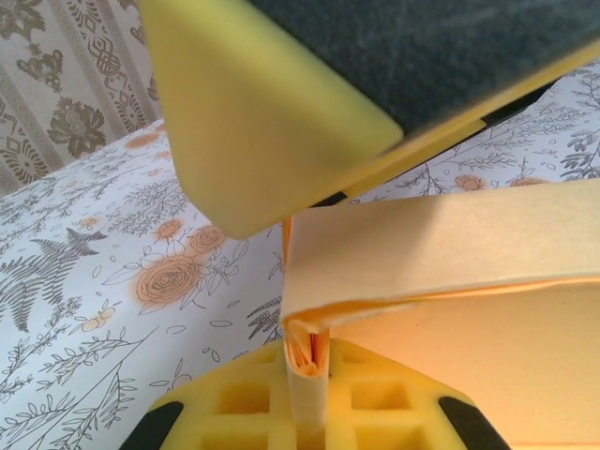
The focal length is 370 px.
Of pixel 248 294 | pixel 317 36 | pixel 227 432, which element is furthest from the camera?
pixel 248 294

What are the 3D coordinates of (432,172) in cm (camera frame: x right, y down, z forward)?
(9.8, -4.0, 27.6)

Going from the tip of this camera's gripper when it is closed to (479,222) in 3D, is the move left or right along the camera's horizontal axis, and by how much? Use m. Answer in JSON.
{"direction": "right", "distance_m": 0.033}

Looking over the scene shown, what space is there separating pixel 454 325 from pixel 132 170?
35.7 cm

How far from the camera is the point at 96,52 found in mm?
440

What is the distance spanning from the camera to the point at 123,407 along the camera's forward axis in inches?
6.42

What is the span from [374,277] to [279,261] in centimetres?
16.5

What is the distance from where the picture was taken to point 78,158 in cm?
45.3

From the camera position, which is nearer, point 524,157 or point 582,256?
point 582,256

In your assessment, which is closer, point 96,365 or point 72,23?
point 96,365

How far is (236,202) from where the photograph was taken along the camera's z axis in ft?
0.175

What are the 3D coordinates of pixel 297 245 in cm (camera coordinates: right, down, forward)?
(-0.1, 0.4, 7.3)

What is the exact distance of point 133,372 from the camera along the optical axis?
0.177m

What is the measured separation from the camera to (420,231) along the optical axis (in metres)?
0.072

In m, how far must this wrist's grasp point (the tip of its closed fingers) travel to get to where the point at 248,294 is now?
0.117

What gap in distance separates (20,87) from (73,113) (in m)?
0.056

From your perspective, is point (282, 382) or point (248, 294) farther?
point (248, 294)

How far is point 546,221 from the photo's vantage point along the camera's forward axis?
0.069 metres

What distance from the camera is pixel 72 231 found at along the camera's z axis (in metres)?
0.293

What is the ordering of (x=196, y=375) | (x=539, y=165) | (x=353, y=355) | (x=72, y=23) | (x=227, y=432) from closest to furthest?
(x=227, y=432) < (x=353, y=355) < (x=196, y=375) < (x=539, y=165) < (x=72, y=23)

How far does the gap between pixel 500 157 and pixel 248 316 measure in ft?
0.727

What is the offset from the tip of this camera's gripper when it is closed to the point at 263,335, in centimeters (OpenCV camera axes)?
(-2.1, 2.0, 8.9)

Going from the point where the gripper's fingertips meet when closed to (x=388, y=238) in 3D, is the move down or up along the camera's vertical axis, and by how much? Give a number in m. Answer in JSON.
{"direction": "up", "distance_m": 0.032}

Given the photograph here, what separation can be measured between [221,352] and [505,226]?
148 mm

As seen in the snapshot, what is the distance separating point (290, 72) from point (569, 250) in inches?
2.27

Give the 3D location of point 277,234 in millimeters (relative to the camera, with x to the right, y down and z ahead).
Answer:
(-18, 6, 245)

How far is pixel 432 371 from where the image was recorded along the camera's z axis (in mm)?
101
